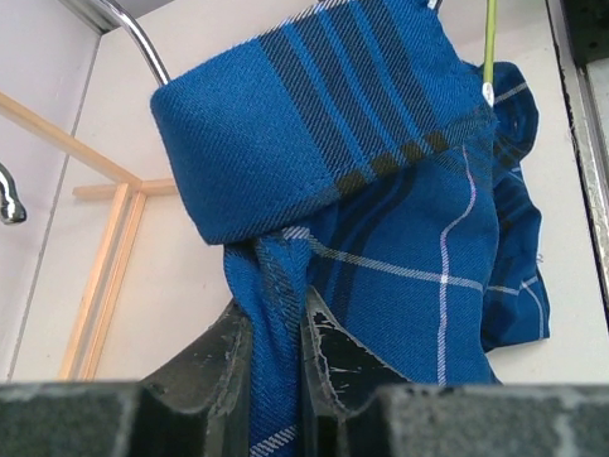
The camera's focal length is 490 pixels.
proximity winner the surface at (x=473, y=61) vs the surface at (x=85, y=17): The surface at (x=473, y=61).
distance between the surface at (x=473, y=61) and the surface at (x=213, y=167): 18.0 inches.
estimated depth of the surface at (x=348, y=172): 4.7 inches.
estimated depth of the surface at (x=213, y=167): 4.4 inches.
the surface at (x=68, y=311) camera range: 25.9 inches.
